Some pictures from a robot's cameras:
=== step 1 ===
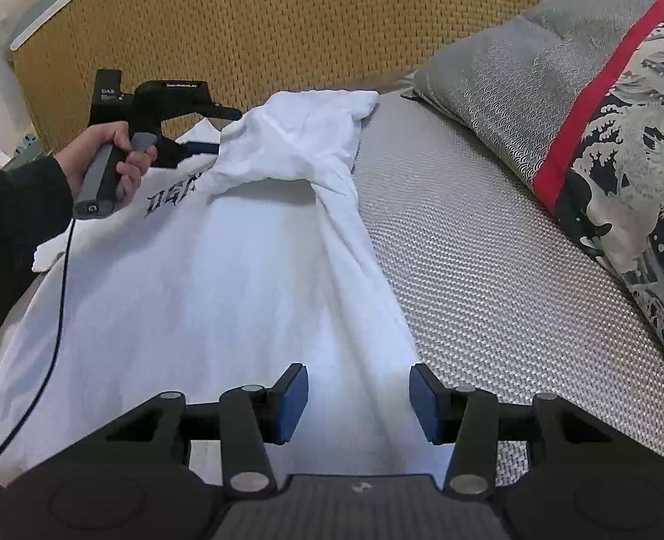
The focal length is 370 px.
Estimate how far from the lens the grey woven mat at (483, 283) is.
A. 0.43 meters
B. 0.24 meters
B
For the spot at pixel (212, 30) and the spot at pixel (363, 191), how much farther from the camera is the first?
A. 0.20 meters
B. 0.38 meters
A
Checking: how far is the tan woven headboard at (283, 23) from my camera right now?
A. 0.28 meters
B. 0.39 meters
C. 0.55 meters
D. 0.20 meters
C
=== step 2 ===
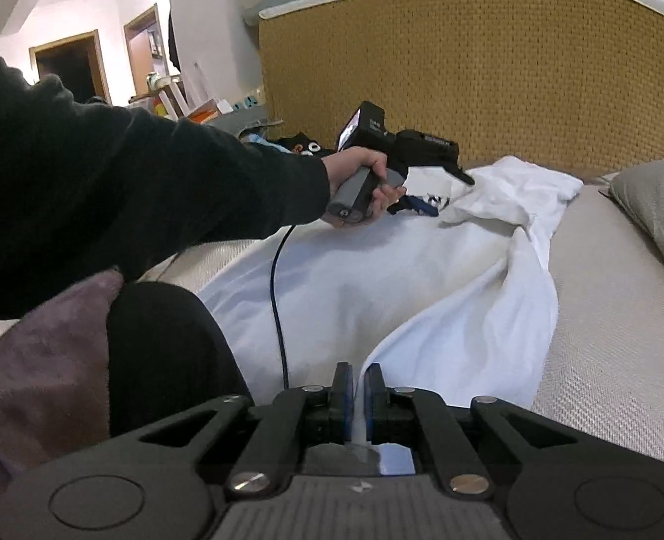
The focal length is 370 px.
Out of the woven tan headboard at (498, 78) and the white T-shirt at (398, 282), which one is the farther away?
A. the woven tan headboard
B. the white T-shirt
A
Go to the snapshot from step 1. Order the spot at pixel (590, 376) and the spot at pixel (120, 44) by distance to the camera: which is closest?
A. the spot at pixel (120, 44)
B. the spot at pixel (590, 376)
B
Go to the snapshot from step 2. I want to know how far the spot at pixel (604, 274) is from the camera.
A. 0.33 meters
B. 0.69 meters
A
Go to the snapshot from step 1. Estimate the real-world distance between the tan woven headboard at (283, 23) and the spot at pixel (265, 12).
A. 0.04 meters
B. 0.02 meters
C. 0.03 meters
A
